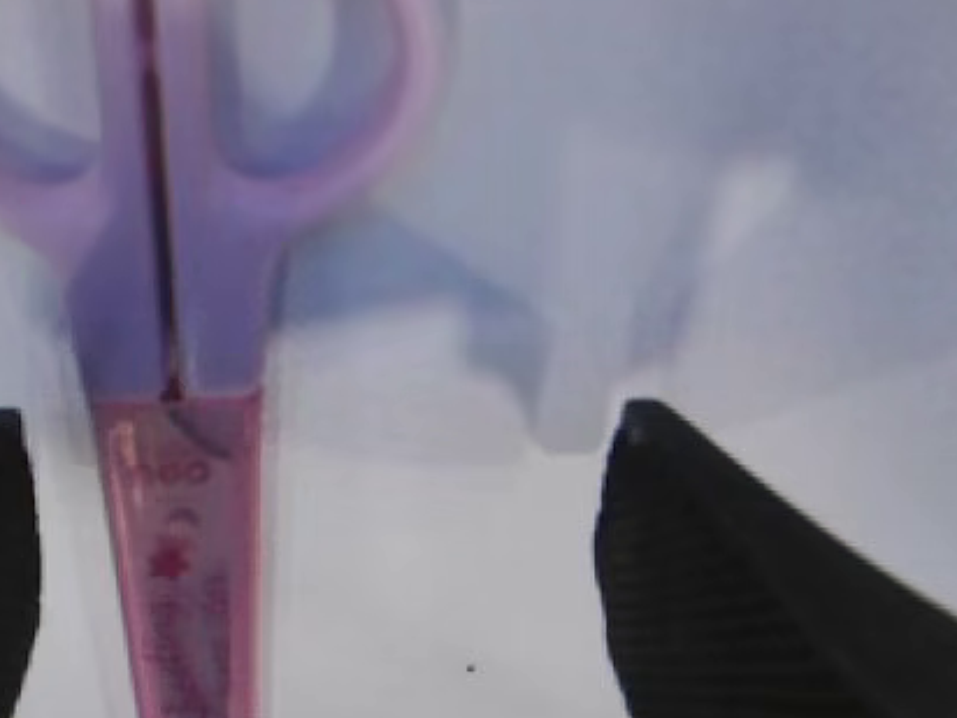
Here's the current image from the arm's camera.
Would a move to the left bring the gripper in line with the pink scissors at (161,289)? True or false?
true
